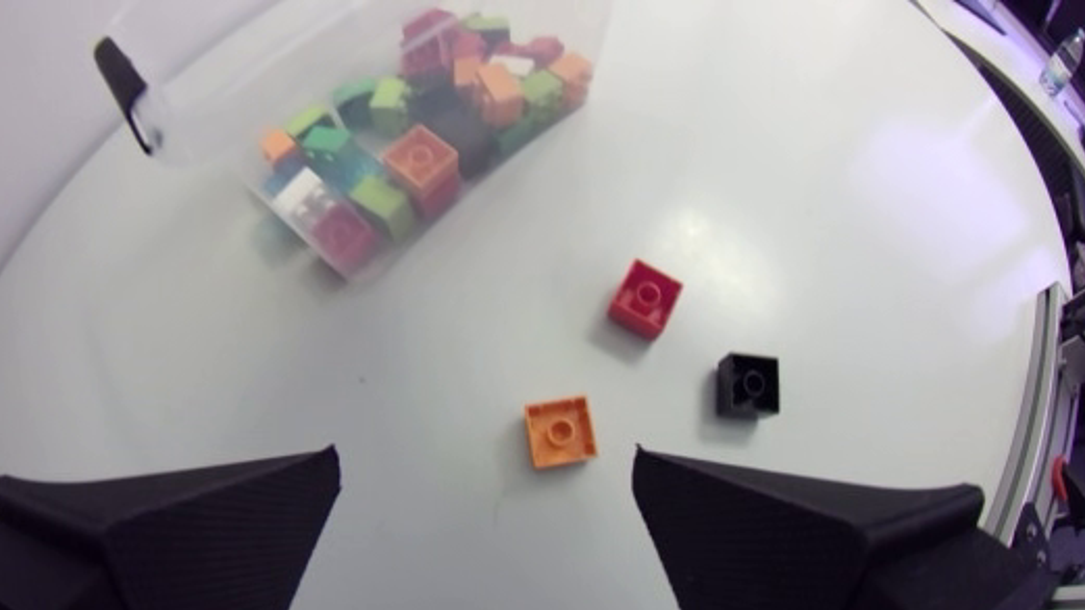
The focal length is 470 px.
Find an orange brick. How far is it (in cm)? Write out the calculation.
Location: (561, 438)
Edge pixels: (553, 401), (566, 463)
Apparent size = sqrt((566 - 553)^2 + (463 - 401)^2) = 63 px
Physical size: about 3.2 cm
Distance = focal length * physical size / apparent size = 470 * 3.2 / 63 = 23.9 cm
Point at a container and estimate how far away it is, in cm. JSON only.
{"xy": [363, 103], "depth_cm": 16.8}
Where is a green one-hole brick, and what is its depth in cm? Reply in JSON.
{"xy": [375, 196], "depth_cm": 22.7}
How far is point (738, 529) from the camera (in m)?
0.07
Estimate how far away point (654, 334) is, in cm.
24.6
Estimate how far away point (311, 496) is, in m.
0.10
